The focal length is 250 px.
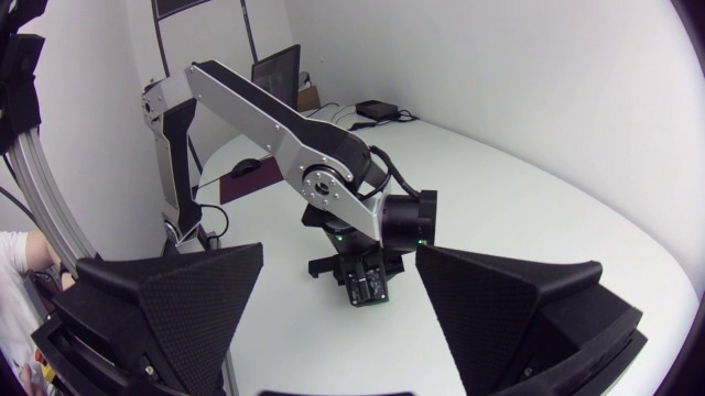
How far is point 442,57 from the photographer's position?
30.96 inches

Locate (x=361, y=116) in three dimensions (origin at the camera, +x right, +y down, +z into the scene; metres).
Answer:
(0.097, -0.360, 1.273)

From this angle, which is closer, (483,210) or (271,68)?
(483,210)

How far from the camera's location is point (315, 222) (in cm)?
25.9

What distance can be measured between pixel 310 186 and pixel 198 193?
2.693ft

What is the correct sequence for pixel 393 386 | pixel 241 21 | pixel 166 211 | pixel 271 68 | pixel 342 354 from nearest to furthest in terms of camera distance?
1. pixel 393 386
2. pixel 342 354
3. pixel 166 211
4. pixel 271 68
5. pixel 241 21

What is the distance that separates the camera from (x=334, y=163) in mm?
215

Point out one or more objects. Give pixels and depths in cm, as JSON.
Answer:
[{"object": "black box", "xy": [379, 108], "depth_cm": 114.3}]

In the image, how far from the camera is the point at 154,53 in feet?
6.060

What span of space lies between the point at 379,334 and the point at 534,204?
18.02 inches

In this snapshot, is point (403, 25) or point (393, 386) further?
point (403, 25)

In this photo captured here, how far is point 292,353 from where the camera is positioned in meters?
0.305

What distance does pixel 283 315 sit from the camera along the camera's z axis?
0.371 m

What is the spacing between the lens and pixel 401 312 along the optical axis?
340 millimetres

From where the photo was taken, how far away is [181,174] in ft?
1.258

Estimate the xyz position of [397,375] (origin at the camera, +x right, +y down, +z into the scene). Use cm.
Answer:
(7.0, 25.0, 25.3)

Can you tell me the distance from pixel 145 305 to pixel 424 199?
213 millimetres

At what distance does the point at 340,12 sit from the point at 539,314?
5.319ft
